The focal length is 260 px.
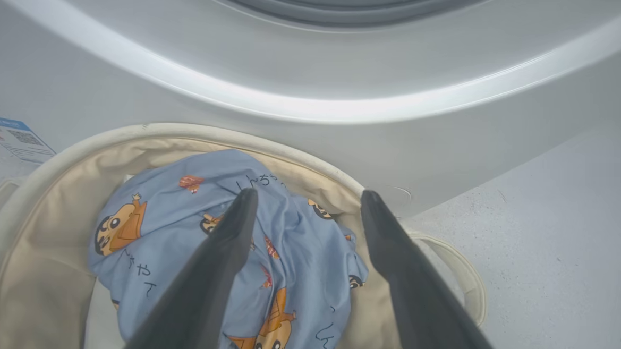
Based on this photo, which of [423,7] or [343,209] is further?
[343,209]

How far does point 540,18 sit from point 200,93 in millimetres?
226

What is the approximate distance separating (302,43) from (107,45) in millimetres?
123

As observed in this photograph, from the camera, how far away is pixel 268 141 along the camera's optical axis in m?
0.217

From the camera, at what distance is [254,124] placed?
0.687 feet

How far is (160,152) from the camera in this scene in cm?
19.8

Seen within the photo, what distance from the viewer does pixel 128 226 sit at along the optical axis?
15.7 cm

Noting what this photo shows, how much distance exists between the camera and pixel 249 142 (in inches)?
8.42

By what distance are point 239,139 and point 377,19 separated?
0.433 feet

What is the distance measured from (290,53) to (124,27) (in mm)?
103

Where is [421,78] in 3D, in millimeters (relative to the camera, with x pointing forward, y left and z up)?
(190, -82, 71)

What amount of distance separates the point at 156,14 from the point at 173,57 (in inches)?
1.17

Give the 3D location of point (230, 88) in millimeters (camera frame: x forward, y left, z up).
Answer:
(196, 60, 64)

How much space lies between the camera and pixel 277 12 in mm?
151

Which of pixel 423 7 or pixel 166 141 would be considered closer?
pixel 423 7

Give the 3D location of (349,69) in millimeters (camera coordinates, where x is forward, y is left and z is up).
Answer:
(189, -28, 76)

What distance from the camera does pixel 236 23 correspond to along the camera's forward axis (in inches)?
6.23

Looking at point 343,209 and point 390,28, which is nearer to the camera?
point 390,28

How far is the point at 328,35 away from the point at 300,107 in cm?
5.6

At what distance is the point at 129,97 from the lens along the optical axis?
185mm

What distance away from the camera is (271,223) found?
18.5cm
